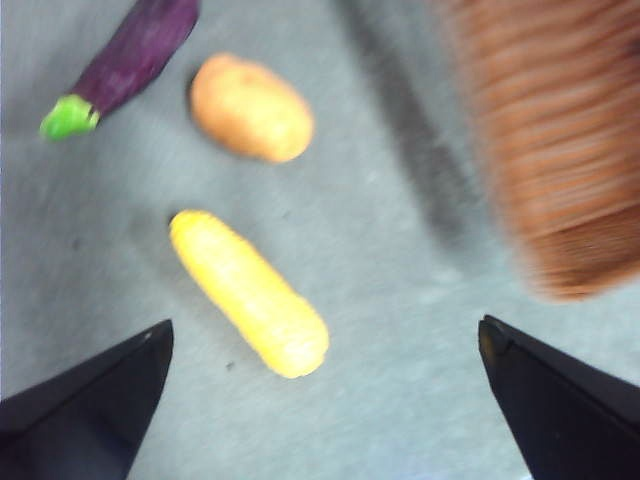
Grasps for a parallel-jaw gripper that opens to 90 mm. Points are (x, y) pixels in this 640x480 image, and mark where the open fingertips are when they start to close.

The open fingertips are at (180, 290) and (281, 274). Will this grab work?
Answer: Yes

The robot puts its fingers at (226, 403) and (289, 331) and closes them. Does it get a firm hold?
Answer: No

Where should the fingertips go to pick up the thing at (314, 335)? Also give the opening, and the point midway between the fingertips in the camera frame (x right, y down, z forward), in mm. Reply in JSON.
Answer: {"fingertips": [[206, 323], [274, 267]], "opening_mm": 62, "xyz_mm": [-59, 37, 313]}

